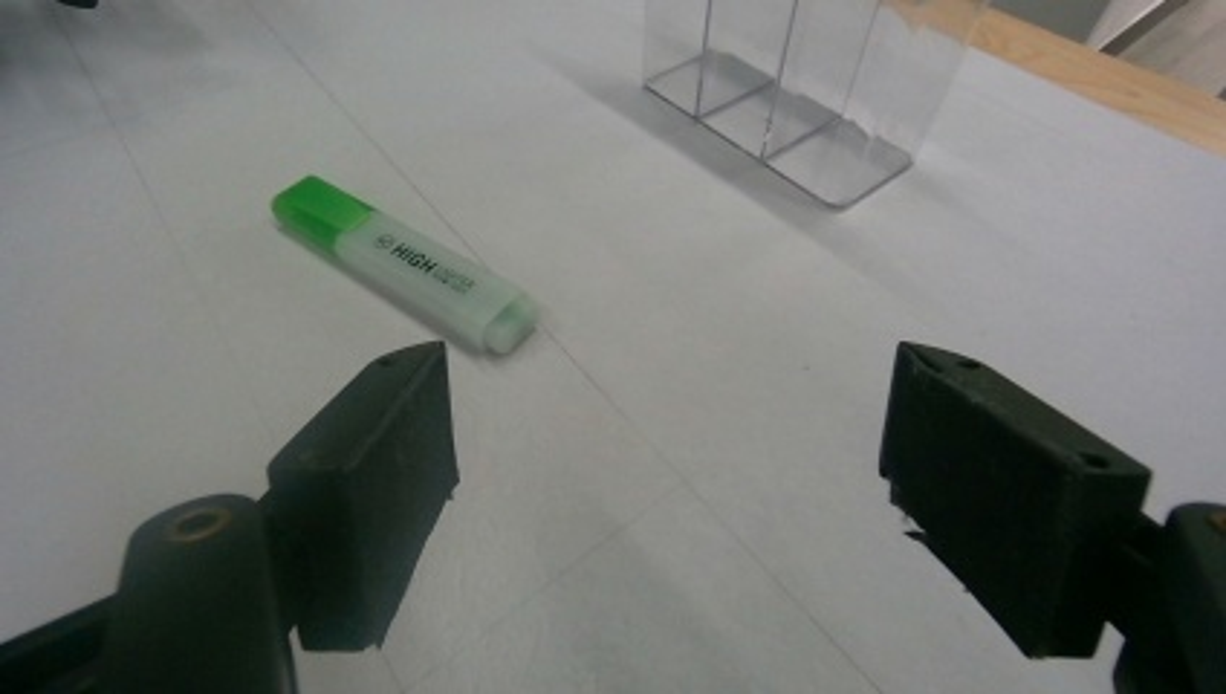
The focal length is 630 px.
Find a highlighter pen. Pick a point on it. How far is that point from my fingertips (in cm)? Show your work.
Where the fingertips would meet: pixel (661, 383), depth ≈ 11.2 cm
Highlighter pen: pixel (432, 281), depth ≈ 21.6 cm
Forward = object depth - fingertip depth = 21.6 - 11.2 = 10.4 cm
Right of the fingertips ≈ -7.1 cm
Down from the fingertips ≈ -2.9 cm
Total distance = √(forward² + right² + down²) = √(10.4² + (-7.1)² + (-2.9)²) = 12.9 cm
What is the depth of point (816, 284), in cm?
23.6
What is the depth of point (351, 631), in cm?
7.0
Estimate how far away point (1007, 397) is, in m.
0.08
